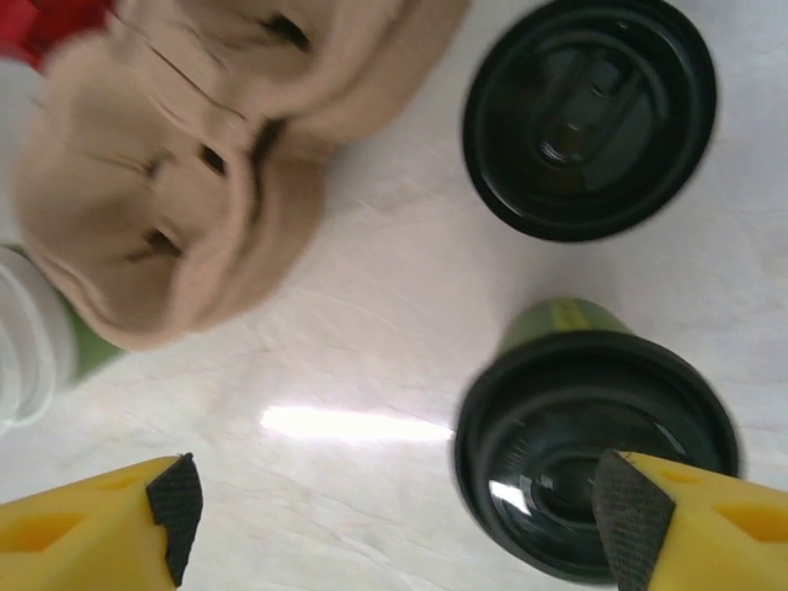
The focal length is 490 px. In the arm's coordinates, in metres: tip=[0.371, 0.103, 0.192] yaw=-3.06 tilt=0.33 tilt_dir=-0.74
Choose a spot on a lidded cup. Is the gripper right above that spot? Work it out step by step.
Lidded cup: at (591, 445)
Where the gripper would land: (468, 290)
Gap right in the picture ~ 0.046 m
Gap up in the picture ~ -0.020 m
Picture right, in the arm's axes = (cos(yaw), sin(yaw)) = (cos(-3.06), sin(-3.06)) = (-0.997, -0.082)
Picture up, in the arm's axes = (-sin(yaw), cos(yaw)) = (0.082, -0.997)
Move = gap right * picture right + gap up * picture up = 0.046 * (-0.997, -0.082) + (-0.020) * (0.082, -0.997) = (-0.048, 0.016) m
New position = tip + move = (0.371, 0.103) + (-0.048, 0.016) = (0.323, 0.119) m
Length of the move = sqrt((-0.048)**2 + 0.016**2) = 0.051 m
Lined up (within 0.02 m)? 0.051 >= 0.02, so no
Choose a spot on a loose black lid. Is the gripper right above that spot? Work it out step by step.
Loose black lid: at (590, 113)
Where the gripper would land: (468, 290)
Gap right in the picture ~ 0.049 m
Gap up in the picture ~ 0.082 m
Picture right, in the arm's axes = (cos(yaw), sin(yaw)) = (cos(-3.06), sin(-3.06)) = (-0.997, -0.082)
Picture up, in the arm's axes = (-sin(yaw), cos(yaw)) = (0.082, -0.997)
Move = gap right * picture right + gap up * picture up = 0.049 * (-0.997, -0.082) + 0.082 * (0.082, -0.997) = (-0.042, -0.086) m
New position = tip + move = (0.371, 0.103) + (-0.042, -0.086) = (0.329, 0.017) m
Length of the move = sqrt((-0.042)**2 + (-0.086)**2) = 0.096 m
Lined up (within 0.02 m)? 0.096 >= 0.02, so no
